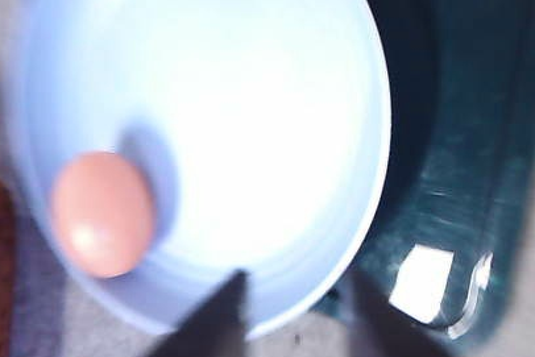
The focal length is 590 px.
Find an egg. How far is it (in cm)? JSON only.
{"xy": [103, 200], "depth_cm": 25.9}
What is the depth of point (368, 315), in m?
0.100
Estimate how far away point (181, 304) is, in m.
0.271
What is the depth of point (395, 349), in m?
0.088
